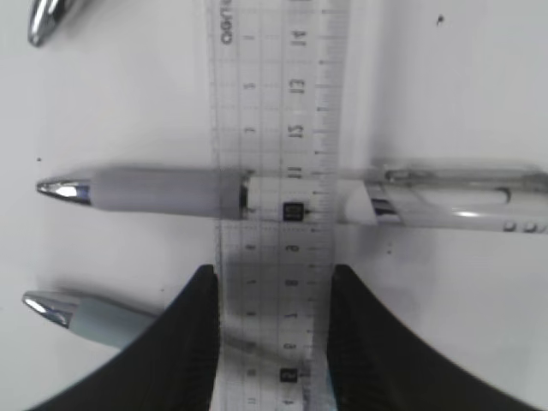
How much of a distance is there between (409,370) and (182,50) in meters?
0.08

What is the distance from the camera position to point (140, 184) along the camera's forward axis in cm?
10.8

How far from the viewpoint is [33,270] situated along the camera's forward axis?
0.12 m

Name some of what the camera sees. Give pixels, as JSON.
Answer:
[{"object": "clear ruler", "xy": [278, 171]}]

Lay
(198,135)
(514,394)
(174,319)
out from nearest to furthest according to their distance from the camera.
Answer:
(174,319) → (198,135) → (514,394)

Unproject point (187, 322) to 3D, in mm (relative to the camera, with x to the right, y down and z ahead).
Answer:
(-18, 27, 87)

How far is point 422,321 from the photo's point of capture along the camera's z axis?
0.12 meters

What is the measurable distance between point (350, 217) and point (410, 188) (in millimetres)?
16

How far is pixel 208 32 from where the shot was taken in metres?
0.10

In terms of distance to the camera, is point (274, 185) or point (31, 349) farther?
point (31, 349)

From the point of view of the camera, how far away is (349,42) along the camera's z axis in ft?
0.32

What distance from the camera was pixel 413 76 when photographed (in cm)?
10.1

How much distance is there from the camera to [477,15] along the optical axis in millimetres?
96

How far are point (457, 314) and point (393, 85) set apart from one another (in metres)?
0.07

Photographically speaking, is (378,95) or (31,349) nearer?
(378,95)

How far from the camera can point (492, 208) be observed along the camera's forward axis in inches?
4.13

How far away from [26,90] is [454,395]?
11.4 cm

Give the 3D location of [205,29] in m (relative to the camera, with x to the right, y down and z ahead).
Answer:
(-0.016, -0.038, 0.100)
